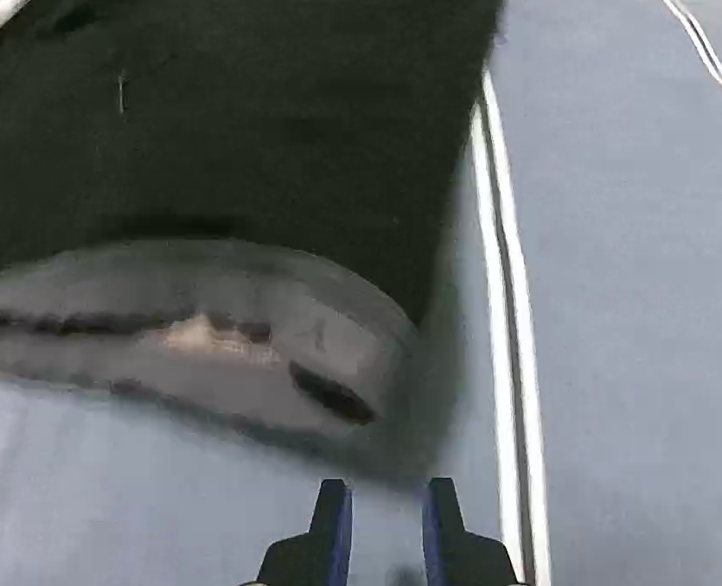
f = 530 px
Distance, the spot at pixel 667,502 to the spot at pixel 522,270?
[A] 0.11 meters
[B] 0.18 meters
[C] 0.52 meters
[D] 0.31 meters
[A]
distance camera the spot at pixel 597,155
[A] 0.14 meters
[B] 0.25 meters
[C] 0.45 meters
[D] 0.79 meters
[B]
I need to know which of the spot at pixel 32,303 and the spot at pixel 667,502 is farther from the camera.
[A] the spot at pixel 667,502
[B] the spot at pixel 32,303
[B]
Depth reading at the spot at pixel 522,270?
[A] 0.10 meters
[B] 0.15 meters
[C] 0.21 meters
[C]
Is the spot at pixel 384,142 more than 0.13 meters from where the picture was taken?
[A] Yes
[B] No
[A]
What's the depth of the spot at pixel 492,572 in this frame?
[A] 0.39 meters
[B] 0.04 meters
[C] 0.08 meters
[D] 0.18 meters
[C]
